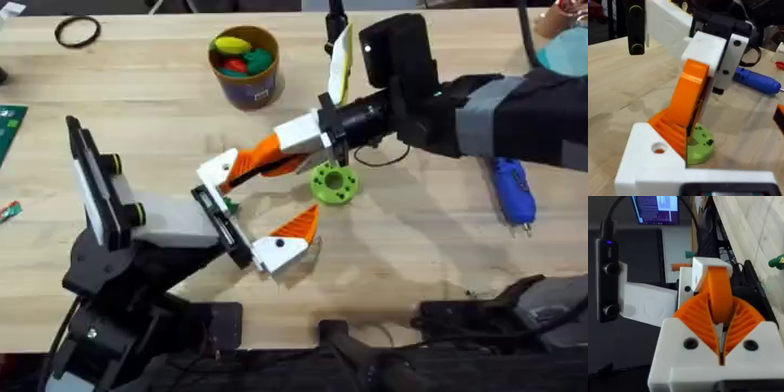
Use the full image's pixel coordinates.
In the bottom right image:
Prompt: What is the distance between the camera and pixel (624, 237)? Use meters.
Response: 2.64m.

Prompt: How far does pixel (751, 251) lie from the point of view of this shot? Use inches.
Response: 18in.

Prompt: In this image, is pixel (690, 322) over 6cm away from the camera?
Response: Yes.

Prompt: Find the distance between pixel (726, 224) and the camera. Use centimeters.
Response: 65cm.

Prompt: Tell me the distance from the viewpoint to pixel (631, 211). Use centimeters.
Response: 260cm.

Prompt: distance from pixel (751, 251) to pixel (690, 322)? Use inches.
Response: 15in.

